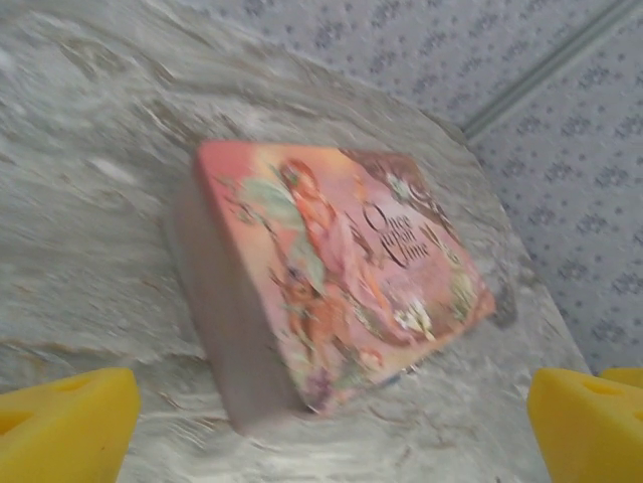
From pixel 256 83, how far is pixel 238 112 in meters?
0.07

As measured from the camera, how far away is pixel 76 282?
0.24m

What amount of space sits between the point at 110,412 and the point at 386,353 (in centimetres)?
18.9

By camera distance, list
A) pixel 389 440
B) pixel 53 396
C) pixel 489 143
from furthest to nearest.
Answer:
pixel 489 143
pixel 389 440
pixel 53 396

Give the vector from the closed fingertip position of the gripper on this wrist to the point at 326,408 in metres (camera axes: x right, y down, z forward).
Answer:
(-0.002, 0.050, 0.110)

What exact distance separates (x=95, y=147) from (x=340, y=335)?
0.755 ft

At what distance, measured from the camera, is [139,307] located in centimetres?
25.7

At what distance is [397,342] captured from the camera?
261 millimetres

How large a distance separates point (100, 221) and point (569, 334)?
2.257 feet

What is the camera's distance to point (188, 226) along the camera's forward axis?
26.2 centimetres

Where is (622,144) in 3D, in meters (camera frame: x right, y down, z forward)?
(0.507, -0.167, 0.668)

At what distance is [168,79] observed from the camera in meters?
0.38

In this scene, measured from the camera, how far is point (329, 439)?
0.29 metres

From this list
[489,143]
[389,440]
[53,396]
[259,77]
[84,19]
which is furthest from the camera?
[489,143]

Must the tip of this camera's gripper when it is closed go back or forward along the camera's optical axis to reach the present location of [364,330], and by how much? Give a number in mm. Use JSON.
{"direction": "forward", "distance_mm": 156}

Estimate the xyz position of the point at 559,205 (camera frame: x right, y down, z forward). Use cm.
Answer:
(43.9, -6.8, 73.7)

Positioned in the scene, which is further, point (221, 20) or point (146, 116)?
point (221, 20)

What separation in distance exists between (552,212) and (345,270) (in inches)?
25.24

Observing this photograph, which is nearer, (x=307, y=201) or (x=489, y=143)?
(x=307, y=201)

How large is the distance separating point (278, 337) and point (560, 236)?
2.309 ft

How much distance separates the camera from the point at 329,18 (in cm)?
55.1

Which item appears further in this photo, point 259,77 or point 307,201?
point 259,77

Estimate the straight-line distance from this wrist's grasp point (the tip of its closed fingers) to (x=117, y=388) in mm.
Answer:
48

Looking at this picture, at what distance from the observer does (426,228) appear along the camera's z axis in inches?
14.07

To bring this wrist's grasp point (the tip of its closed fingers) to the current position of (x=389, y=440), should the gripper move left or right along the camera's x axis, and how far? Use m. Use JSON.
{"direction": "right", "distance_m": 0.051}

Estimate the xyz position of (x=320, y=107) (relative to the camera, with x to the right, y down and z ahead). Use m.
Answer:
(-0.007, -0.179, 0.524)

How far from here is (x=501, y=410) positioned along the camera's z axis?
1.428 feet
